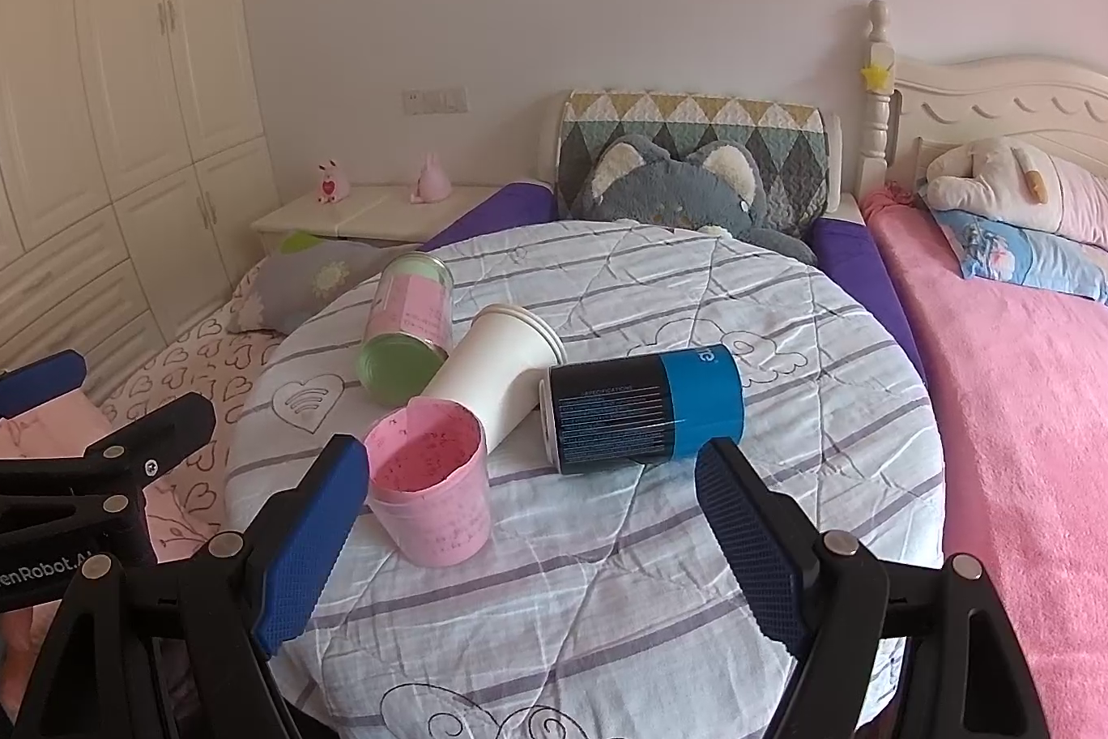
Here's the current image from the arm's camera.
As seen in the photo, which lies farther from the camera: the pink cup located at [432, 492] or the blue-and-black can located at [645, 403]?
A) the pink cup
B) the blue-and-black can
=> B) the blue-and-black can
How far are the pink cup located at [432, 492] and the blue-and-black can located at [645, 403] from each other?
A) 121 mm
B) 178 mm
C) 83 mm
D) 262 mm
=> A) 121 mm
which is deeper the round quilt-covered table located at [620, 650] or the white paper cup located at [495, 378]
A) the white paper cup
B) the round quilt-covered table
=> A) the white paper cup
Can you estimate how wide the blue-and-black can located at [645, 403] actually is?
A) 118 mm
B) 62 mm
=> B) 62 mm
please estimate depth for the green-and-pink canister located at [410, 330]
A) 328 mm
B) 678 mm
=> A) 328 mm
